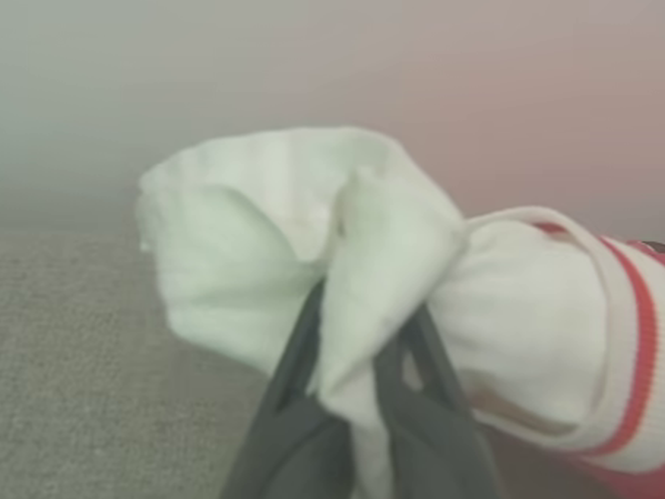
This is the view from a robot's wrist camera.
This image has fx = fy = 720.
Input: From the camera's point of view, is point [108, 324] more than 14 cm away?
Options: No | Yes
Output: Yes
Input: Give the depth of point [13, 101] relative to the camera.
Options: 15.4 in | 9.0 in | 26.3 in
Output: 15.4 in
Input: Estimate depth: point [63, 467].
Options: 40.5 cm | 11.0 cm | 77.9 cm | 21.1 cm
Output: 21.1 cm
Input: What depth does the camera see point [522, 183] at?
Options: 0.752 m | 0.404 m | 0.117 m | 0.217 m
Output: 0.404 m
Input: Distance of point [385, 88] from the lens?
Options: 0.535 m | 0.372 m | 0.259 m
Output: 0.372 m
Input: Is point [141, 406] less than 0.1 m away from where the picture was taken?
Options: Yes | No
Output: No
